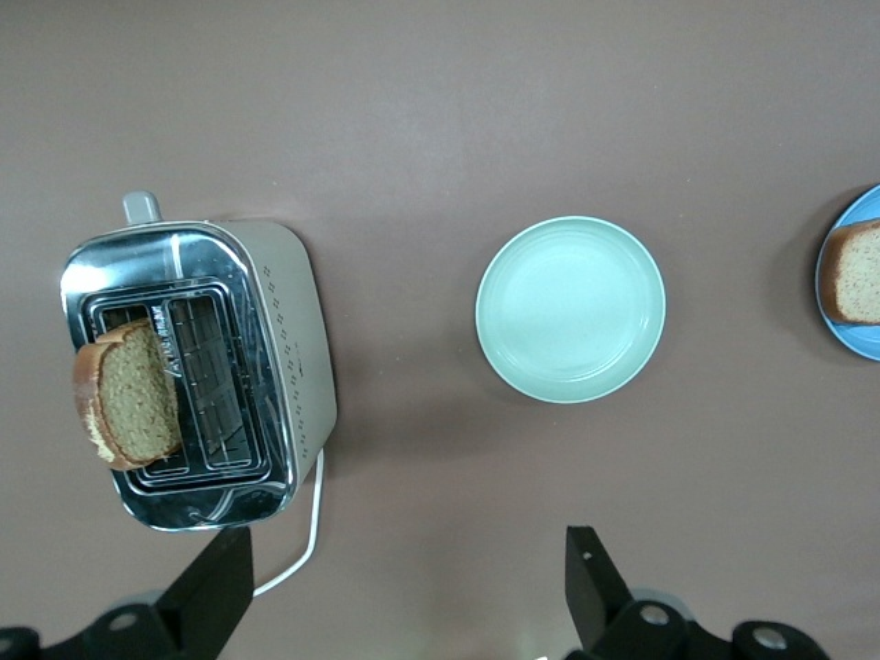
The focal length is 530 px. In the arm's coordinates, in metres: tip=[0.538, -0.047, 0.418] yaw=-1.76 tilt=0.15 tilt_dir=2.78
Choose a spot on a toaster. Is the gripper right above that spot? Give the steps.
Toaster: pixel (224, 292)
Going straight down, the gripper lands at: (444, 300)
Offset right in the image ≈ -0.160 m
Offset up in the image ≈ 0.040 m
Image right, in the arm's axes = (cos(yaw), sin(yaw)) = (cos(-1.76), sin(-1.76)) = (-0.188, -0.982)
Image up, in the arm's axes = (-sin(yaw), cos(yaw)) = (0.982, -0.188)
Move = offset right × image right + offset up × image up = -0.160 × (-0.188, -0.982) + 0.040 × (0.982, -0.188) = (0.069, 0.150) m
Target = tip + move = (0.538, -0.047) + (0.069, 0.150) = (0.607, 0.103) m
Distance to move = √(0.069² + 0.150²) = 0.165 m
Lined up (within 0.02 m)? 0.165 ≥ 0.02, so no
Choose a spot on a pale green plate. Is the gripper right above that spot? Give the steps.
Pale green plate: pixel (572, 296)
Going straight down, the gripper lands at: (444, 300)
Offset right in the image ≈ 0.137 m
Offset up in the image ≈ 0.003 m
Image right, in the arm's axes = (cos(yaw), sin(yaw)) = (cos(-1.76), sin(-1.76)) = (-0.188, -0.982)
Image up, in the arm's axes = (-sin(yaw), cos(yaw)) = (0.982, -0.188)
Move = offset right × image right + offset up × image up = 0.137 × (-0.188, -0.982) + 0.003 × (0.982, -0.188) = (-0.023, -0.135) m
Target = tip + move = (0.538, -0.047) + (-0.023, -0.135) = (0.515, -0.182) m
Distance to move = √((-0.023)² + (-0.135)²) = 0.137 m
Lined up (within 0.02 m)? 0.137 ≥ 0.02, so no
